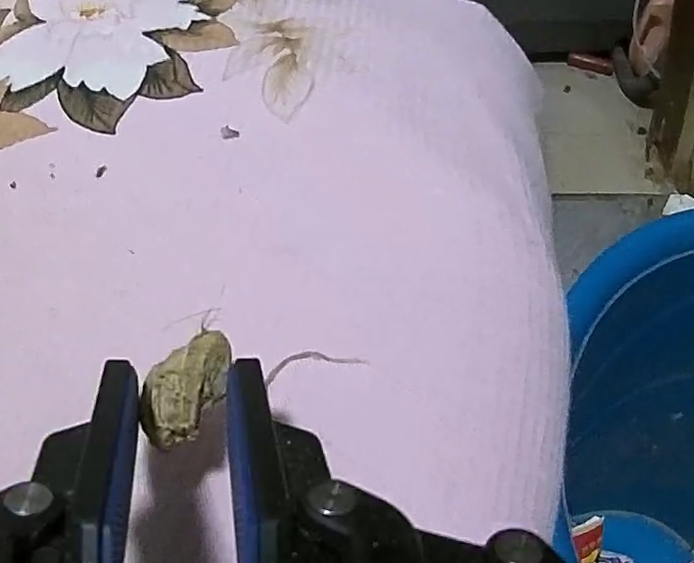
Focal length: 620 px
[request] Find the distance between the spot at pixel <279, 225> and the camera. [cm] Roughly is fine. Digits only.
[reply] 18
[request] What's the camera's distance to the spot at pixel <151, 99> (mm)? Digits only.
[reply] 219
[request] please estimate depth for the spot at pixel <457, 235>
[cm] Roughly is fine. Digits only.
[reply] 18
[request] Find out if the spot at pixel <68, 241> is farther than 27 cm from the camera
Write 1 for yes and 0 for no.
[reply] 0
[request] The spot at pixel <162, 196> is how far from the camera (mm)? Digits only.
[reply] 190
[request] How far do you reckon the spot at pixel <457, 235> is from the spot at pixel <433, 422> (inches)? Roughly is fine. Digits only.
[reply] 2
